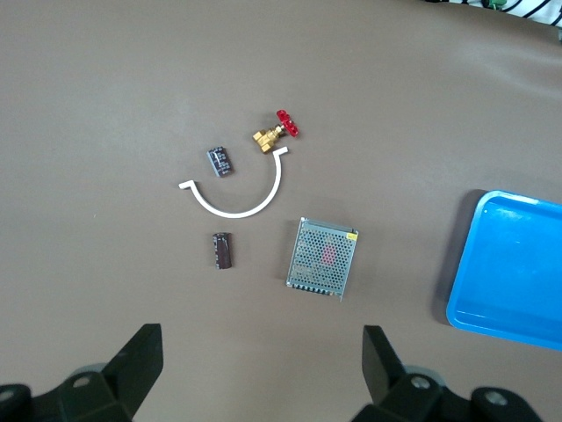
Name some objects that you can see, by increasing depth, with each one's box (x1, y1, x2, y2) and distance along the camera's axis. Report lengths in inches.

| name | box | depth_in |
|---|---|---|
| brass valve | [253, 110, 299, 154] | 23.0 |
| white curved plastic handle | [178, 147, 288, 219] | 23.1 |
| cylindrical capacitor | [213, 232, 232, 269] | 23.7 |
| blue plastic tray | [447, 191, 562, 351] | 25.5 |

